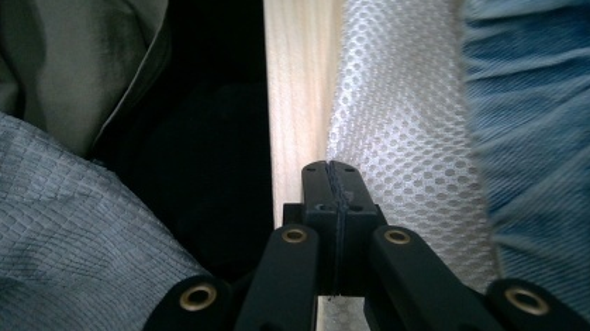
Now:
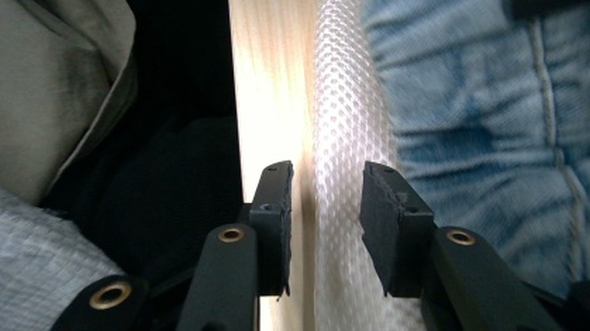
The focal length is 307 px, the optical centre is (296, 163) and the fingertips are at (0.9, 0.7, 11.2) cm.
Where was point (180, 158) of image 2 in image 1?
[211, 119]
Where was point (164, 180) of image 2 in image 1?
[196, 139]
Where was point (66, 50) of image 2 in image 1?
[107, 12]
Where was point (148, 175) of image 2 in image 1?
[181, 134]
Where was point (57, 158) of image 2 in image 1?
[99, 116]
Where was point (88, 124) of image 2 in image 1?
[126, 85]
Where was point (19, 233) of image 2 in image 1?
[74, 174]
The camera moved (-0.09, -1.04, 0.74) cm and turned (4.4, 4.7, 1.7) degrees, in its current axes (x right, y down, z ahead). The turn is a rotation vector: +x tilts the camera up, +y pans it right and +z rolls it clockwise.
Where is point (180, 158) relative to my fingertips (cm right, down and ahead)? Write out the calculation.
In image 1: (211, 119)
Lens distortion: small
Corrected for the turn = (211, 119) rotated by (-4.4, -4.7, -1.7) degrees = (183, 145)
Parallax in y = 145 − 158 = -13 px
Pixels from centre = 145 − 163 = -18 px
Depth = (focal length × move down − pixels from centre × move ahead) / parallax = (307 × (-1.04) − (-18) × 0.74) / (-13) = (-319.28 − (-13.32)) / (-13) = -305.96 / (-13) = 23.5 cm
Right of the camera = (x − centre x) × depth / focal length = (180 − 296) × 23.5 / 307 = -8.9 cm
Down from the camera = (y − centre y) × depth / focal length = (158 − 163) × 23.5 / 307 = -0.4 cm
Offset = (right, down, depth) − fingertips = (-8.9, -0.4, 23.5) − (0.9, 0.7, 11.2) = (-9.8, -1.1, 12.3) cm
Between the fingers? no
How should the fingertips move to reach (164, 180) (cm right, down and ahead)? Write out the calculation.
In image 1: (196, 139)
Lens distortion: small, but the parallax is too slight for a reliable depth
Estimated depth ≈ 22.8 cm
Right of the camera = (x − centre x) × depth / focal length = (164 − 296) × 22.8 / 307 = -9.8 cm
Down from the camera = (y − centre y) × depth / focal length = (180 − 163) × 22.8 / 307 = 1.3 cm
Offset = (right, down, depth) − fingertips = (-9.8, 1.3, 22.8) − (0.9, 0.7, 11.2) = (-10.7, 0.6, 11.6) cm
Between the fingers? no
